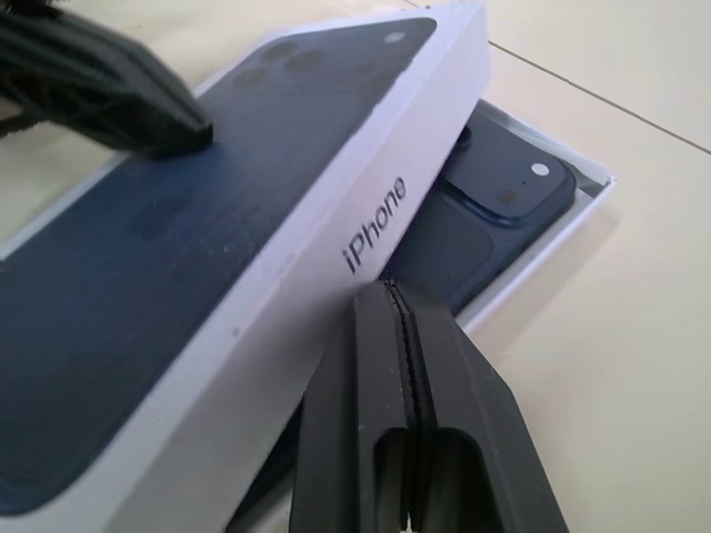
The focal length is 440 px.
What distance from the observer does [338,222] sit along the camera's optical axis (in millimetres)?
86

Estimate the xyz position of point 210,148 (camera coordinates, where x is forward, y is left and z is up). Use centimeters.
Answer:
(12.8, 4.1, 3.4)

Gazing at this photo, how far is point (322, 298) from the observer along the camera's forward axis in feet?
0.282

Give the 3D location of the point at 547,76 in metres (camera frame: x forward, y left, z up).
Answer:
(0.235, -0.107, 0.102)

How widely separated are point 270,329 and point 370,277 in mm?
29

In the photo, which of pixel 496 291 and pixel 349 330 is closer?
pixel 349 330

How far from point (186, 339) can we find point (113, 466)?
22 millimetres

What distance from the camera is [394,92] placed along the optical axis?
107mm

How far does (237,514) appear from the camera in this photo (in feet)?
0.291

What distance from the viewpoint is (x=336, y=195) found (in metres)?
0.087

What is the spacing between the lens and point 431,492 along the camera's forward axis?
0.203 feet

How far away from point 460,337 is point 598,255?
114 mm

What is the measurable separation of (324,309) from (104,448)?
0.043 meters

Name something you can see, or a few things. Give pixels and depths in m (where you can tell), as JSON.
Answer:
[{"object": "white box", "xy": [578, 210]}, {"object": "phone", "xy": [500, 189], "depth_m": 0.145}]

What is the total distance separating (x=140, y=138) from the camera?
0.425ft

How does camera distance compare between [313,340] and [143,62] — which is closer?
[313,340]

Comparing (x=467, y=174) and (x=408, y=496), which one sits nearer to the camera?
(x=408, y=496)

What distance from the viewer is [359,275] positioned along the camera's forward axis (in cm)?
9.4
